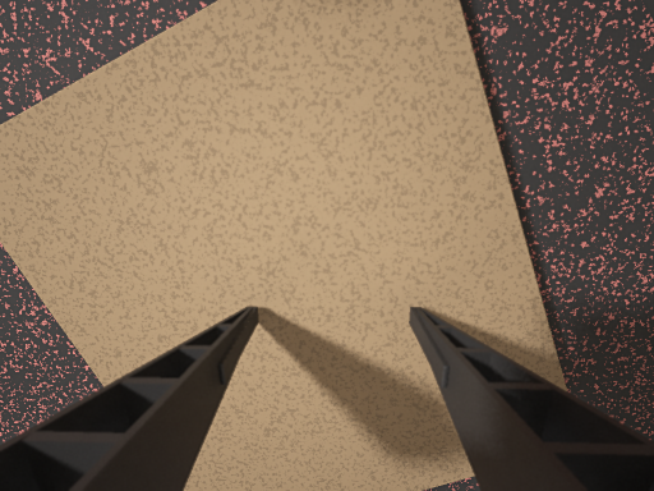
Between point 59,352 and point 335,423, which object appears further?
point 59,352

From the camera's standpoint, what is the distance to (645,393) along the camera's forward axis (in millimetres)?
145

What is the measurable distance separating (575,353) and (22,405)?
0.322 metres

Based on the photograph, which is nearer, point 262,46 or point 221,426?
point 262,46

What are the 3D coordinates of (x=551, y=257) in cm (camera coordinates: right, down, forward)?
(10.9, 0.6, 12.9)

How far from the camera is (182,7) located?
4.34 inches

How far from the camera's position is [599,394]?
0.480ft

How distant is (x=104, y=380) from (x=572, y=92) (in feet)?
0.812

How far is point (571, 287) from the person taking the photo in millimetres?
133

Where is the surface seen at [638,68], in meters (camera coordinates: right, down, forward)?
(0.129, -0.073, 0.110)

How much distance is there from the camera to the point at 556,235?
0.127m

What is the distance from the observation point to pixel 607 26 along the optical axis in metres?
0.107

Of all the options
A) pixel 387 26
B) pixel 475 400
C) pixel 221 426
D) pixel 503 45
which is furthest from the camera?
pixel 221 426

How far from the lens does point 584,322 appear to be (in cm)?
13.7

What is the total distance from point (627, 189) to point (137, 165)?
0.693 feet

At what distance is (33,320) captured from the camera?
148 millimetres
